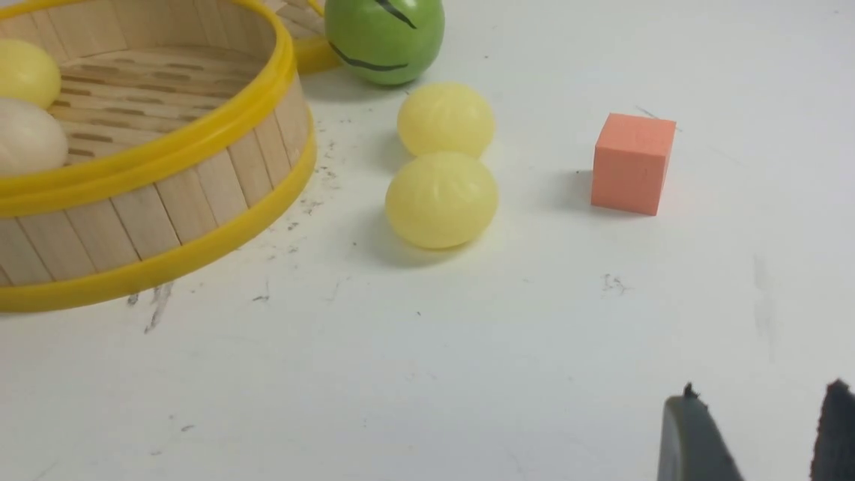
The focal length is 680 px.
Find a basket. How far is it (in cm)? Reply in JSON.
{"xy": [221, 124], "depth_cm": 31.2}
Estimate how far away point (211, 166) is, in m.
0.316
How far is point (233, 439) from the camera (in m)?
0.265
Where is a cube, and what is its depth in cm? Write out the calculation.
Pixel: (634, 144)
Endpoints: (621, 209), (639, 117)
Size in the image = √((639 − 621)² + (209 − 117)²) = 94 px
True size ≈ 4.8 cm
Depth = focal length × true size ÷ size in the image = 680 × 4.8 ÷ 94 = 34.7 cm
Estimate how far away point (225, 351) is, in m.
0.299
